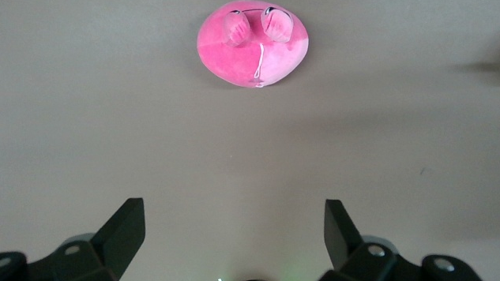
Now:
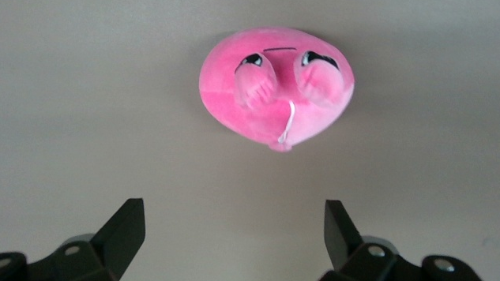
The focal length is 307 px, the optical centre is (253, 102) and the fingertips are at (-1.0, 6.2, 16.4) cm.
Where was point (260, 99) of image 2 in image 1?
[238, 34]
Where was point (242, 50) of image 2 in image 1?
[227, 12]
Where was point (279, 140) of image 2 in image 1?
[255, 76]
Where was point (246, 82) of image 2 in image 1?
[229, 22]
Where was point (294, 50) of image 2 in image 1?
[261, 10]
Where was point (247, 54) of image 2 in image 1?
[230, 10]
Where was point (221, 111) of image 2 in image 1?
[213, 59]
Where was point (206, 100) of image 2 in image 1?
[202, 53]
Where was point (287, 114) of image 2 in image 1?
[259, 53]
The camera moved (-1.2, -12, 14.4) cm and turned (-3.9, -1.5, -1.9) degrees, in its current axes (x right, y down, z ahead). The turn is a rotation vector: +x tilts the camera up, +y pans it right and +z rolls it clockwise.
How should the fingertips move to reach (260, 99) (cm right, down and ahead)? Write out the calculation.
In image 1: (238, 34)
Lens distortion: small
With the camera's turn undone = (238, 34) rotated by (3.9, 1.5, 1.9) degrees = (249, 11)
Shift in y = 11 - 99 = -88 px
Pixels from centre = 11 - 102 = -91 px
Depth = (focal length * move down - pixels from centre * move ahead) / shift = (307 * (-12) - (-91) * 14.4) / (-88) = (-3684 - (-1310.4)) / (-88) = -2373.6 / (-88) = 27.0 cm
Right of the camera = (x - centre x) * depth / focal length = (260 - 253) * 27.0 / 307 = 0.6 cm
Down from the camera = (y - centre y) * depth / focal length = (99 - 102) * 27.0 / 307 = -0.3 cm
From the fingertips = (right, down, depth) - fingertips = (0.6, -0.3, 27.0) - (-1.0, 6.2, 16.4) = (1.6, -6.5, 10.6) cm
Between the fingers? no
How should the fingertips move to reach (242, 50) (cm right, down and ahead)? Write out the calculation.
In image 1: (227, 12)
Lens distortion: small
With the camera's turn undone = (227, 12) rotated by (3.9, 1.5, 1.9) degrees = (238, -12)
Shift in y = -12 - 50 = -62 px
Pixels from centre = -12 - 102 = -114 px
Depth = (focal length * move down - pixels from centre * move ahead) / shift = (307 * (-12) - (-114) * 14.4) / (-62) = (-3684 - (-1641.6)) / (-62) = -2042.4 / (-62) = 32.9 cm
Right of the camera = (x - centre x) * depth / focal length = (242 - 253) * 32.9 / 307 = -1.2 cm
Down from the camera = (y - centre y) * depth / focal length = (50 - 102) * 32.9 / 307 = -5.6 cm
From the fingertips = (right, down, depth) - fingertips = (-1.2, -5.6, 32.9) - (-1.0, 6.2, 16.4) = (-0.2, -11.8, 16.5) cm
Between the fingers? no
